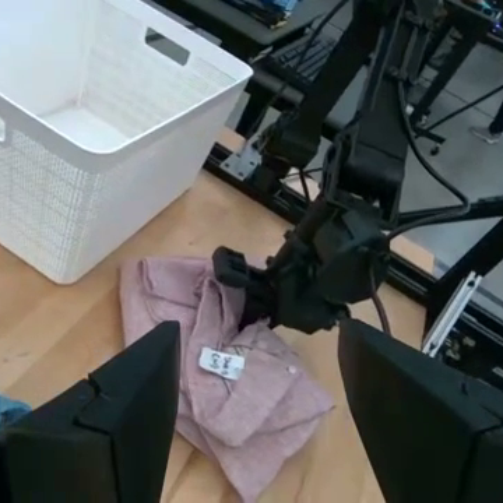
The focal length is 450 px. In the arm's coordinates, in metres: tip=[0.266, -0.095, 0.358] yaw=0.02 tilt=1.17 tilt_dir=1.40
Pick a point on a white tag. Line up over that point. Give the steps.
White tag: at (221, 365)
Where the gripper would land: below the picture
Gap right in the picture: about 0.135 m
Gap up in the picture: about 0.200 m
Picture right, in the arm's axes = (cos(yaw), sin(yaw)) = (cos(0.02), sin(0.02)) = (1.000, 0.020)
Picture up, in the arm's axes = (-sin(yaw), cos(yaw)) = (-0.020, 1.000)
Move = gap right * picture right + gap up * picture up = 0.135 * (1.000, 0.020) + 0.200 * (-0.020, 1.000) = (0.131, 0.203) m
New position = tip + move = (0.266, -0.095) + (0.131, 0.203) = (0.397, 0.108) m
Distance to move = sqrt(0.131^2 + 0.203^2) = 0.242 m
Lined up to begin with (within 0.02 m)? 0.242 >= 0.02, so no
